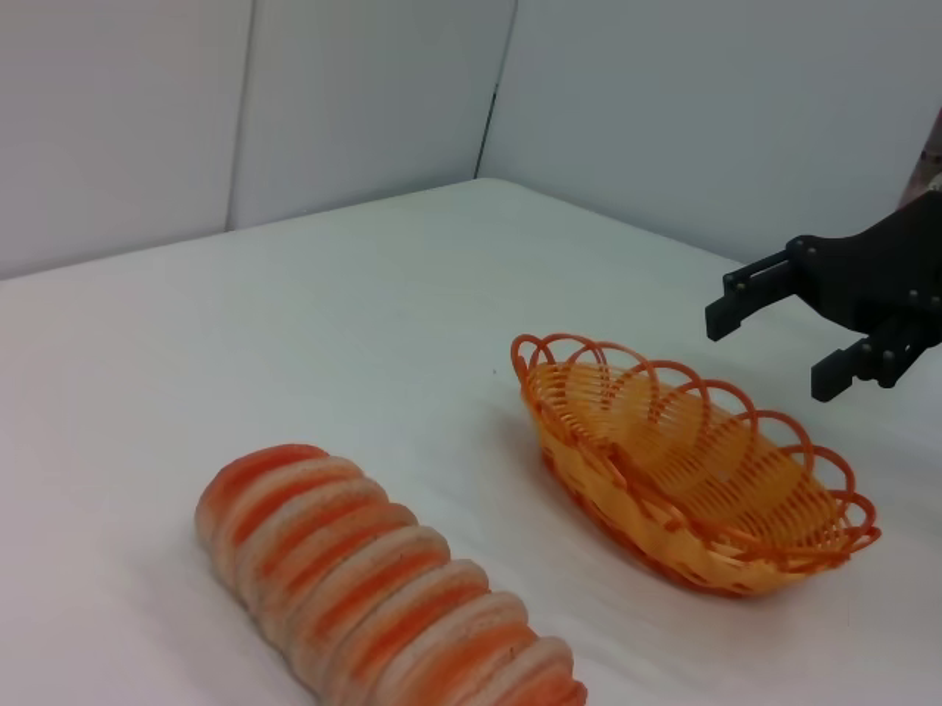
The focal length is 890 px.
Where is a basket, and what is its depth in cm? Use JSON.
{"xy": [689, 458], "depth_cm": 41.7}
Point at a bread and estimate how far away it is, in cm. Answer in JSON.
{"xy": [387, 593], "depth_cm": 25.7}
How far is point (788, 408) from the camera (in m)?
0.534
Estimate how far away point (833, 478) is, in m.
0.461
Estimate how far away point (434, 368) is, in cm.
47.4
